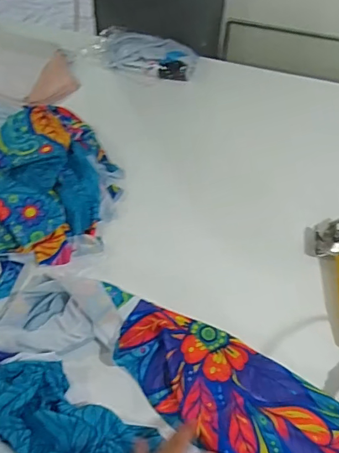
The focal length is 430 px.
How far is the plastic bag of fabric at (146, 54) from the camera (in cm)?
116.2
